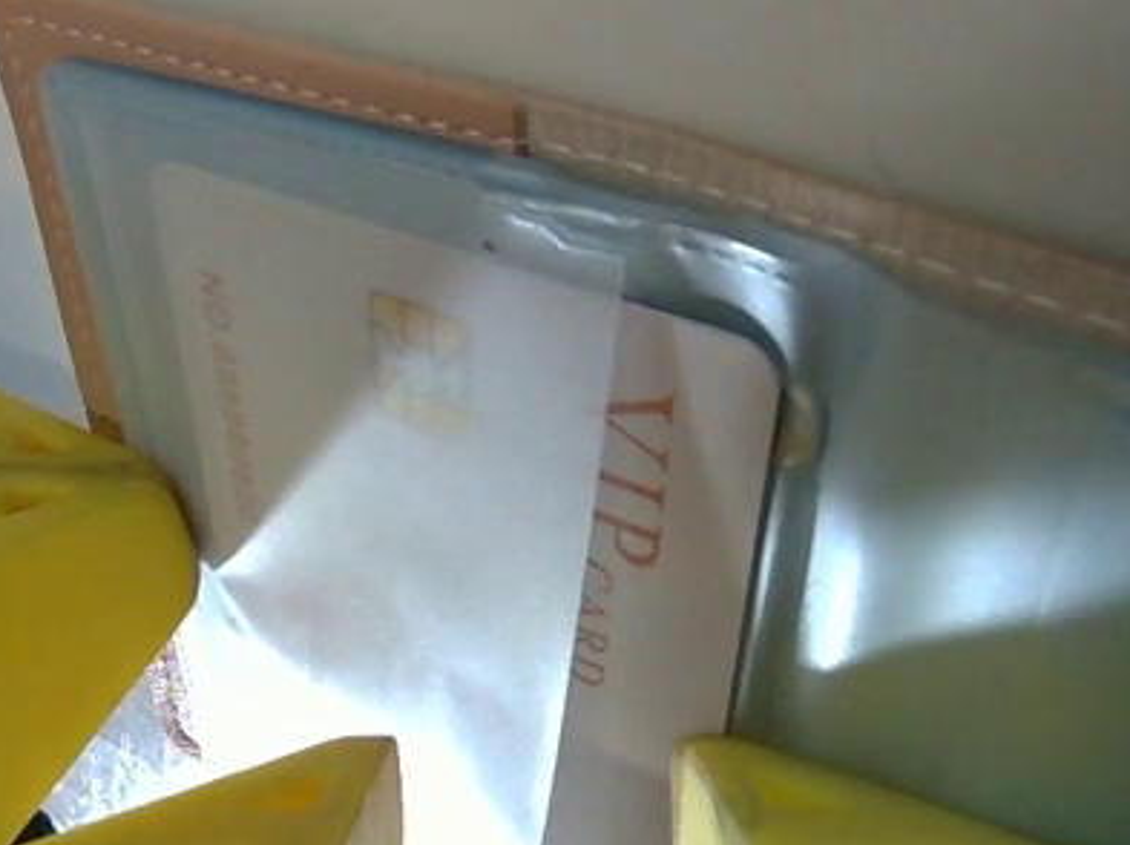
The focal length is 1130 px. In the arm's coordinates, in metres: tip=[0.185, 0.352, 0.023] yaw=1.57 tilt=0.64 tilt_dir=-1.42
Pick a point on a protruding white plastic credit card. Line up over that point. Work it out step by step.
Protruding white plastic credit card: pixel (665, 533)
Spot straight below the gripper: (576, 757)
Error right in the picture ≈ 0.007 m
Error up in the picture ≈ 0.028 m
Picture right, in the arm's axes = (cos(yaw), sin(yaw)) = (cos(1.57), sin(1.57)) = (0.001, 1.000)
Picture up, in the arm's axes = (-sin(yaw), cos(yaw)) = (-1.000, 0.001)
Move = error right × picture right + error up × picture up = 0.007 × (0.001, 1.000) + 0.028 × (-1.000, 0.001) = (-0.028, 0.007) m
Goal = tip + move = (0.185, 0.352) + (-0.028, 0.007) = (0.157, 0.359) m
Distance to move = √((-0.028)² + 0.007²) = 0.029 m
Lined up before moving (within 0.02 m)? 0.029 ≥ 0.02, so no
